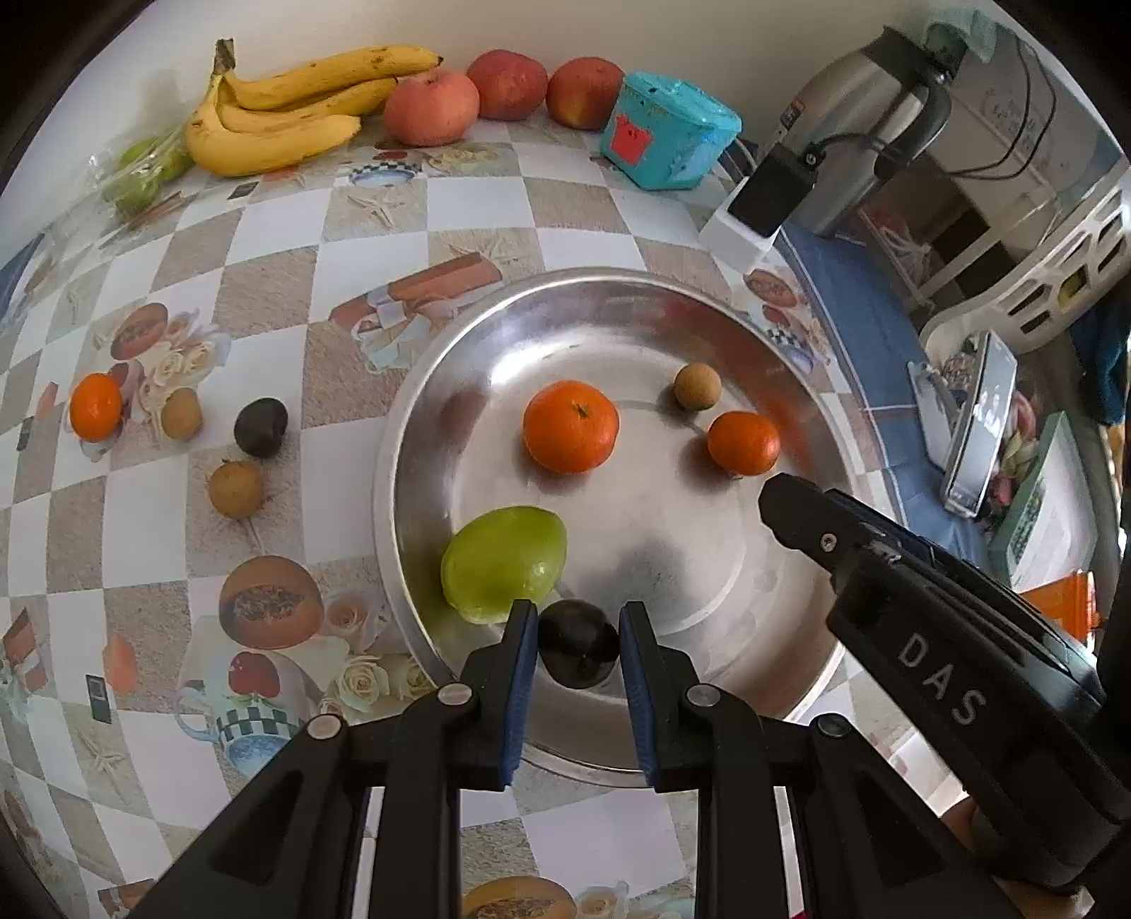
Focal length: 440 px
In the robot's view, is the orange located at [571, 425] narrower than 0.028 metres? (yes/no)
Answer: No
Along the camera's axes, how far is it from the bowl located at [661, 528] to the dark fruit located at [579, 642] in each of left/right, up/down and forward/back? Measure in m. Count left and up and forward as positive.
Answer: [0.040, -0.026, -0.086]
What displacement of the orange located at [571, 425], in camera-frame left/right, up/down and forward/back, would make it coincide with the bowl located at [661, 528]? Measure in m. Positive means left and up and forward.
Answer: [-0.042, -0.042, 0.034]
